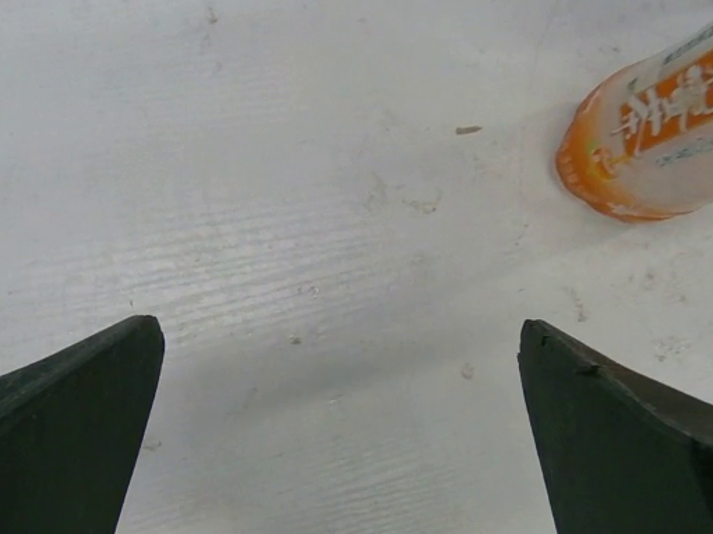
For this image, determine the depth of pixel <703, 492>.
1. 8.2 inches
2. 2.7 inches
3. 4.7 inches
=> 2. 2.7 inches
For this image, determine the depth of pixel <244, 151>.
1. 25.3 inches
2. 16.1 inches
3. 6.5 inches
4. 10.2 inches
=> 4. 10.2 inches
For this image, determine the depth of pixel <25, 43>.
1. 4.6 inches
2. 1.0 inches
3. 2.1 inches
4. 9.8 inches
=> 4. 9.8 inches
